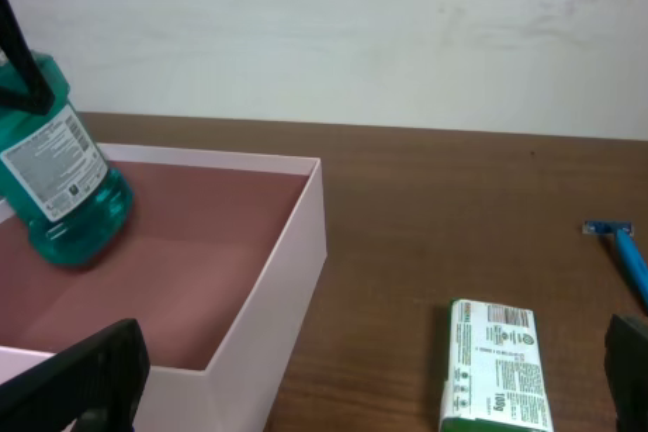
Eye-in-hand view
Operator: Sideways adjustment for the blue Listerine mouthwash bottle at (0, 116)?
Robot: 21.1cm to the left
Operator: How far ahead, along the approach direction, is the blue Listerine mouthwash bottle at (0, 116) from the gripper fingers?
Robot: 17.8cm
